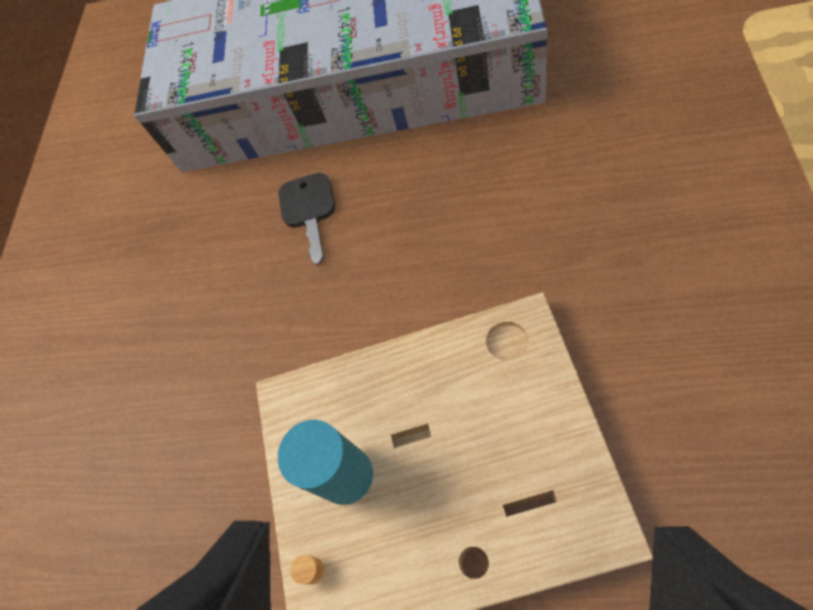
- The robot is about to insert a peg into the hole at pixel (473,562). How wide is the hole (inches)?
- 0.4 inches.
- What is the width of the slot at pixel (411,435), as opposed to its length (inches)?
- 0.2 inches.
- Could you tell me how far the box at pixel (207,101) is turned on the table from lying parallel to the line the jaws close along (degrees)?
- 5 degrees.
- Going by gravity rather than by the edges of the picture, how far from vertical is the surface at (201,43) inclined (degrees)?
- 90 degrees.
